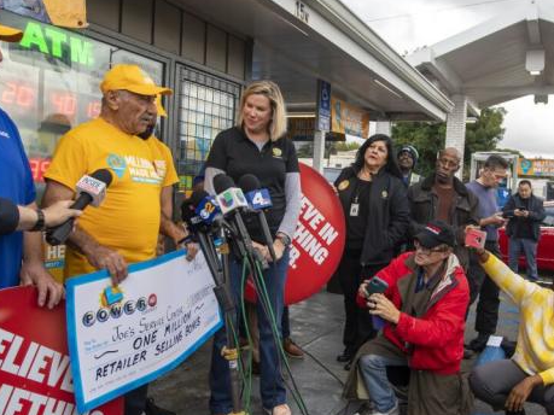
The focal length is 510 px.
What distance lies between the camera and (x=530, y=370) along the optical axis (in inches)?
120

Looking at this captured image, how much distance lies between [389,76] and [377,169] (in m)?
3.44

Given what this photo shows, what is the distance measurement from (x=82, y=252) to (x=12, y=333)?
420 mm

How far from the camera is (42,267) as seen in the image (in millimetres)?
1967

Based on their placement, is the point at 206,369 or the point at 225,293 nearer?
the point at 225,293

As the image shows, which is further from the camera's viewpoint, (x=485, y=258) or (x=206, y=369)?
(x=206, y=369)

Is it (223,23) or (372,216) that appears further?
(223,23)

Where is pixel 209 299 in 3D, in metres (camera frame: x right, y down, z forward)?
(-0.30, 0.43, 2.42)

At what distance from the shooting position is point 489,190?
16.2 feet

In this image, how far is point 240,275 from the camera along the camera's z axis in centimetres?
273

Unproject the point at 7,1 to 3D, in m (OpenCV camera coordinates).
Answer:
(-1.25, -0.97, 2.59)

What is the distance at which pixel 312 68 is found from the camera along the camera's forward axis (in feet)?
22.9

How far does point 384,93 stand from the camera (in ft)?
27.3

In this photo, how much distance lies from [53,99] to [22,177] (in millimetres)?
2171

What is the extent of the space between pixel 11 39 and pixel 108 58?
2.44m

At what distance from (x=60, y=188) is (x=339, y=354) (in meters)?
2.83

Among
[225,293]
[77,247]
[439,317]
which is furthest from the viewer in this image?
[439,317]

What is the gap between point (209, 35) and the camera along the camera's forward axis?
517cm

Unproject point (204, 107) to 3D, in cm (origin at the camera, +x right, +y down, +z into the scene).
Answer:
(-70, -100, 528)

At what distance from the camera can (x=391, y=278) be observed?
3.40 meters

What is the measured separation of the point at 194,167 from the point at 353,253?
202 centimetres

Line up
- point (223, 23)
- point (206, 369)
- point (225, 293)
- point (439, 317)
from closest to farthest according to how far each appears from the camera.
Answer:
point (225, 293), point (439, 317), point (206, 369), point (223, 23)

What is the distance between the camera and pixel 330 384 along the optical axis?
360cm
